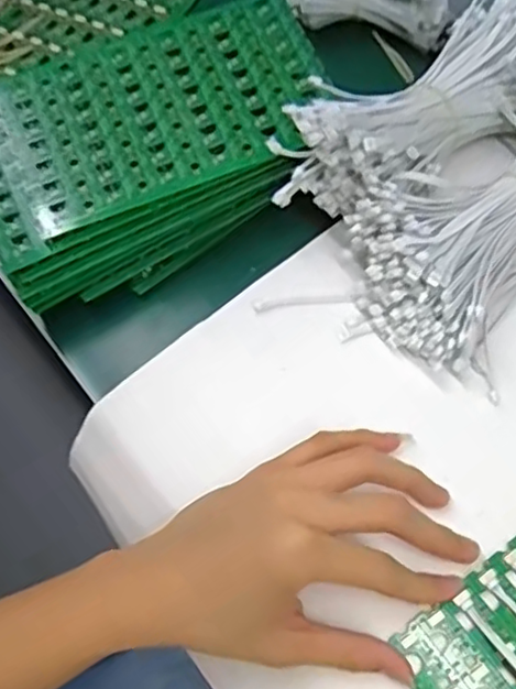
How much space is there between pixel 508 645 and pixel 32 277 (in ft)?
1.042

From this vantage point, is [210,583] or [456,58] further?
[456,58]

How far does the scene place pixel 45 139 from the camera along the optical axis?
435mm

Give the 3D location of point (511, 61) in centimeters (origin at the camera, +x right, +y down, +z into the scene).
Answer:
(14.7, -16.0, 40.8)

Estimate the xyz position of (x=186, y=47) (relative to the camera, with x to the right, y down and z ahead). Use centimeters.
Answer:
(-4.0, -17.3, 44.8)

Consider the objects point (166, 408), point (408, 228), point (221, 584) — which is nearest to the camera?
point (221, 584)

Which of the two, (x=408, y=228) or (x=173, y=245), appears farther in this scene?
(x=173, y=245)

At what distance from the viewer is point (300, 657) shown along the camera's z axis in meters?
0.293

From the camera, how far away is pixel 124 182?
1.346 ft

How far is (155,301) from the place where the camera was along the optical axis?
45.2cm

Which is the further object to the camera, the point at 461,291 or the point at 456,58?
the point at 456,58

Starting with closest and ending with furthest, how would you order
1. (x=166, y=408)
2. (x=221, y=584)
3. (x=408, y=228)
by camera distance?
(x=221, y=584) < (x=408, y=228) < (x=166, y=408)

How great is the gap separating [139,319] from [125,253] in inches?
2.10

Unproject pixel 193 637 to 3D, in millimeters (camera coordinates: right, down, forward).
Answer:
(-30, 134, 303)

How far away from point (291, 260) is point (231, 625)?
0.219 metres

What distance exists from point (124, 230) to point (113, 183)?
26 millimetres

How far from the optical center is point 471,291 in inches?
14.01

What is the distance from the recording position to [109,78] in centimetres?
44.5

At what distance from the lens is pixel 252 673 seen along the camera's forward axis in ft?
1.121

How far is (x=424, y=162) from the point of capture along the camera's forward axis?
393 mm

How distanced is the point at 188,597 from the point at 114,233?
21.1cm

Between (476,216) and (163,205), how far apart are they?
173mm

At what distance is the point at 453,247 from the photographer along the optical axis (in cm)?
35.7
